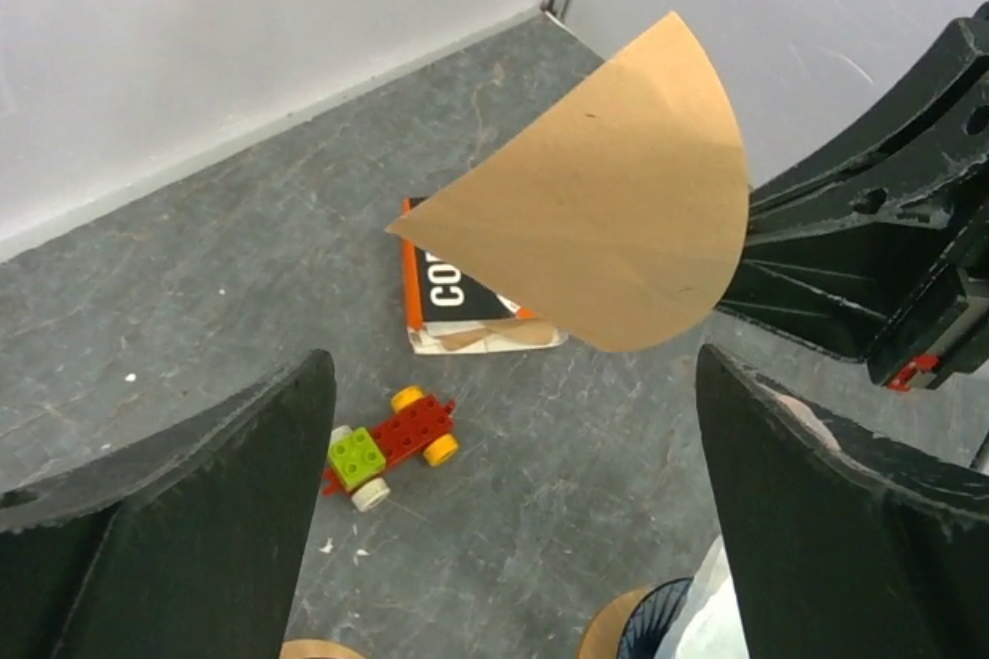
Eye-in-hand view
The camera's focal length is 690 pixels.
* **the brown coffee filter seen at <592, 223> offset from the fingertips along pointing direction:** 6.7 centimetres
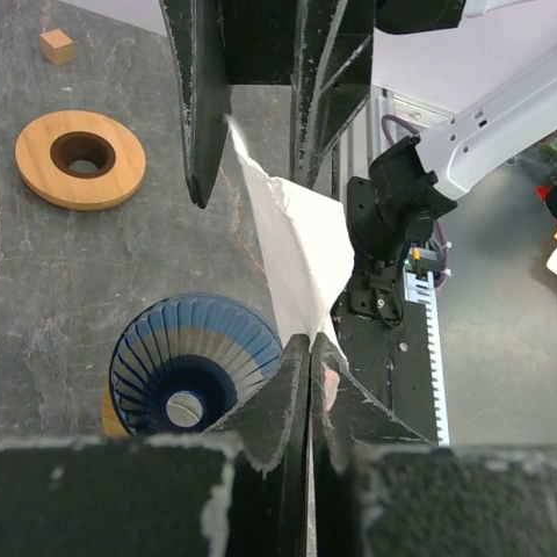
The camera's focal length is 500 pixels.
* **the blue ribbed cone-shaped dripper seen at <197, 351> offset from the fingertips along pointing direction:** 8.5 centimetres
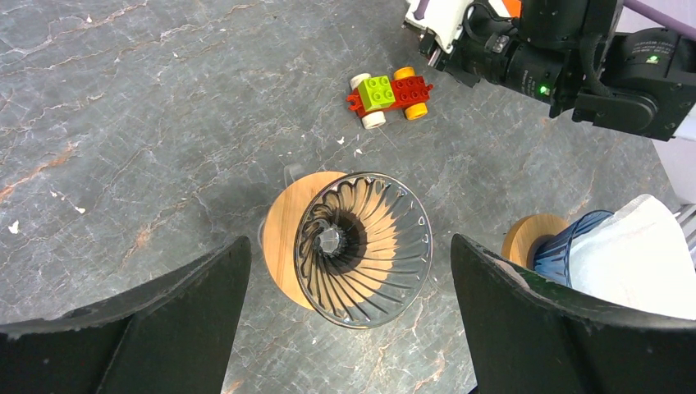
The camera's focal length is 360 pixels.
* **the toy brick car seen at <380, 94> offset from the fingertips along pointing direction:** 26.1 centimetres
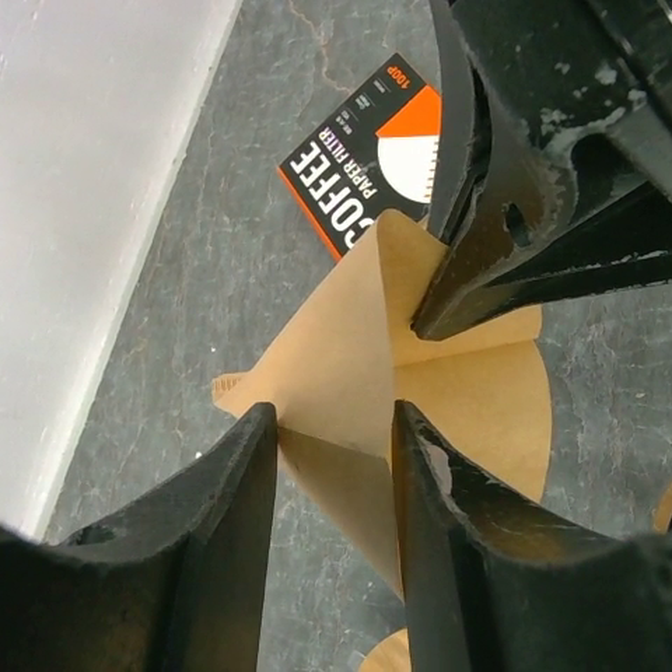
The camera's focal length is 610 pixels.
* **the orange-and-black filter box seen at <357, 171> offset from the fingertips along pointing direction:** 31.4 centimetres
